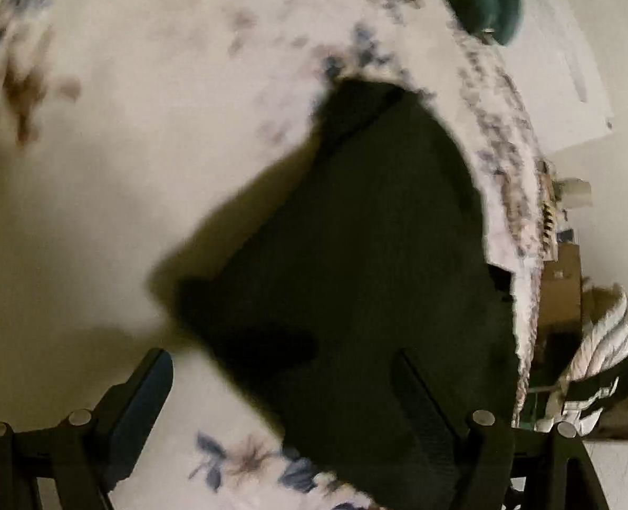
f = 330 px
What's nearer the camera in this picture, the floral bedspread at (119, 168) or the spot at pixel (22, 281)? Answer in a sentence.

I'd say the spot at pixel (22, 281).

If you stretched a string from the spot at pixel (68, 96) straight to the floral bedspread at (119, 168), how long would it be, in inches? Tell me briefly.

2.0 inches or so.

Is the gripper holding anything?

No, it's empty.

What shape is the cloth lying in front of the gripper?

It is roughly a four-sided, diamond-like shape with uneven edges.

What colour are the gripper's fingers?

The gripper's fingers are black.

